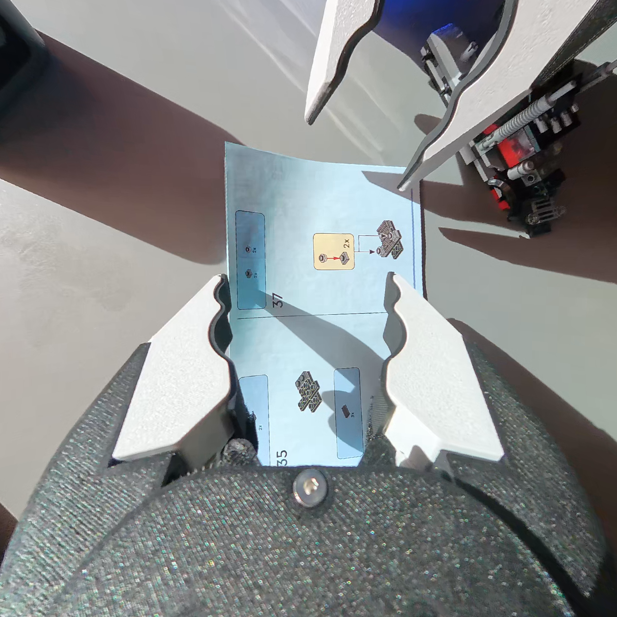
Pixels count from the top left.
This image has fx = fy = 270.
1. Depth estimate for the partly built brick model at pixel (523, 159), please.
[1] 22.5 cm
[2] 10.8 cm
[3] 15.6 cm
3
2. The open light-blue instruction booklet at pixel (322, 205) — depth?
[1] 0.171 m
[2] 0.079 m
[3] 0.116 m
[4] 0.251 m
1
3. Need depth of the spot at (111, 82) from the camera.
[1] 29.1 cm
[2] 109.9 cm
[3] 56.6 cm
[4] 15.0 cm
4
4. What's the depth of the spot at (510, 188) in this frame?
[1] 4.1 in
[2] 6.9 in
2
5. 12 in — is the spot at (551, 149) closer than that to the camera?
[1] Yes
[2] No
1
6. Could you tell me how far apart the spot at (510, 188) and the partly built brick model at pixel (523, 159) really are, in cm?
2.0 cm
